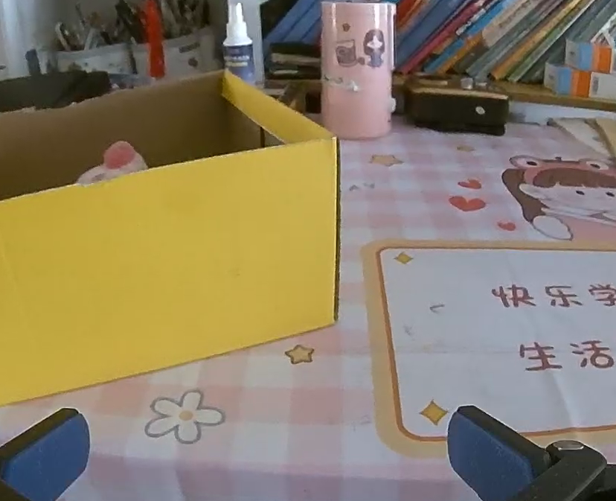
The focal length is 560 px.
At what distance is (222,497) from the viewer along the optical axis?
0.25 metres

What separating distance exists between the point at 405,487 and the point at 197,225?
0.16m

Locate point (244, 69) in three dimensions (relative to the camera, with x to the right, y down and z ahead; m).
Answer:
(-0.069, -0.203, 0.599)

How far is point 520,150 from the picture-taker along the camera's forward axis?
617mm

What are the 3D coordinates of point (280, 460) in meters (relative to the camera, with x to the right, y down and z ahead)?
(-0.012, 0.097, 0.243)

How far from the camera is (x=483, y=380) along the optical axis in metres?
0.29

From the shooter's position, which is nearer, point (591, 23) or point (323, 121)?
point (323, 121)

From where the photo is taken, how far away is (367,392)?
0.929 ft

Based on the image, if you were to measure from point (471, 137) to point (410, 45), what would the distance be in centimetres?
20.9

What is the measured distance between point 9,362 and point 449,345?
0.25 meters

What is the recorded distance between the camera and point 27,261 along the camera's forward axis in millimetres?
235

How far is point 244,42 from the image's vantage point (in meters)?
0.58

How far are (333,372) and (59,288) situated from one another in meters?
0.15

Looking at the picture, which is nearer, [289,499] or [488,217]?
[289,499]

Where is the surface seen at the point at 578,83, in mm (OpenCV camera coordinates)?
(398, -246, 722)

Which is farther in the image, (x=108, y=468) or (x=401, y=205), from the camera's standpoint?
(x=401, y=205)

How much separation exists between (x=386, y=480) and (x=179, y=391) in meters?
0.12

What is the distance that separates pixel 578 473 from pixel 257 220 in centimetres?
21.5

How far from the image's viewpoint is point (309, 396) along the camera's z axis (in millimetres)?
280

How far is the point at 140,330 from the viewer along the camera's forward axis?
278 mm

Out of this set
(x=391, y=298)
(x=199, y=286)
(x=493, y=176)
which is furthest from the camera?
(x=493, y=176)

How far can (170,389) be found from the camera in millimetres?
284

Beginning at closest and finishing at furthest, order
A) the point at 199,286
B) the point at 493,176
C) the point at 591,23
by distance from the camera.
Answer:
the point at 199,286, the point at 493,176, the point at 591,23
